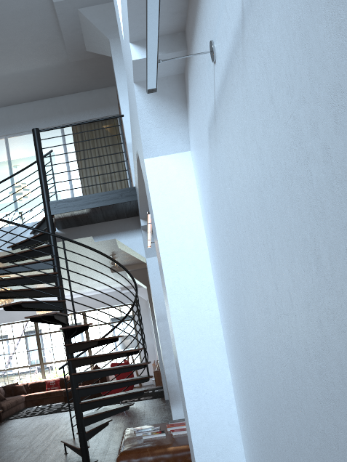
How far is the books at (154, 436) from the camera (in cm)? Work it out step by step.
Opposite edges: (142, 437), (165, 433)
Real size ≈ 23.0 cm
Apparent size = √((165 - 142)² + (437 - 433)²) = 23 px
Focal length ≈ 650 px
Depth = focal length × real size / apparent size = 650 × 23.0 / 23 = 650.0 cm
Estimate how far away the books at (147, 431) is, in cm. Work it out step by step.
Opposite edges: (134, 432), (160, 428)
Real size ≈ 26.2 cm
Apparent size = √((160 - 134)² + (432 - 428)²) = 26 px
Depth = focal length × real size / apparent size = 650 × 26.2 / 26 = 655.0 cm
